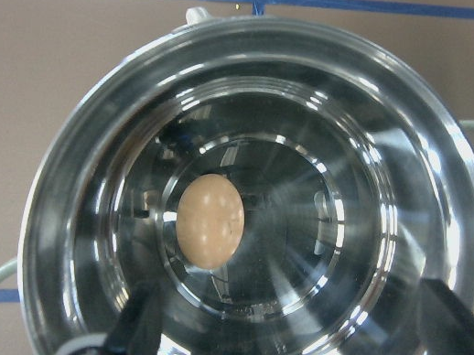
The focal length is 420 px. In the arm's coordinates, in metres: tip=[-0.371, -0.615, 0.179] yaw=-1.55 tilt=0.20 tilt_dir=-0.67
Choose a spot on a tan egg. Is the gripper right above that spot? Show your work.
Tan egg: pixel (210, 213)
Going straight down, the gripper lands at: (246, 227)
Error right in the image ≈ -0.026 m
Error up in the image ≈ 0.013 m
Image right, in the arm's axes = (cos(yaw), sin(yaw)) = (cos(-1.55), sin(-1.55)) = (0.021, -1.000)
Image up, in the arm's axes = (-sin(yaw), cos(yaw)) = (1.000, 0.021)
Move = error right × image right + error up × image up = -0.026 × (0.021, -1.000) + 0.013 × (1.000, 0.021) = (0.012, 0.026) m
Target = tip + move = (-0.371, -0.615) + (0.012, 0.026) = (-0.359, -0.589) m
Length of the move = √(0.012² + 0.026²) = 0.029 m
Lined up (within 0.02 m)? 0.029 ≥ 0.02, so no
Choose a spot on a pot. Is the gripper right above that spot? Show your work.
Pot: pixel (352, 167)
Going straight down, the gripper lands at: (246, 227)
Error right in the image ≈ 0.072 m
Error up in the image ≈ 0.042 m
Image right, in the arm's axes = (cos(yaw), sin(yaw)) = (cos(-1.55), sin(-1.55)) = (0.021, -1.000)
Image up, in the arm's axes = (-sin(yaw), cos(yaw)) = (1.000, 0.021)
Move = error right × image right + error up × image up = 0.072 × (0.021, -1.000) + 0.042 × (1.000, 0.021) = (0.044, -0.071) m
Target = tip + move = (-0.371, -0.615) + (0.044, -0.071) = (-0.327, -0.686) m
Length of the move = √(0.044² + (-0.071)²) = 0.084 m
Lined up (within 0.02 m)? 0.084 ≥ 0.02, so no
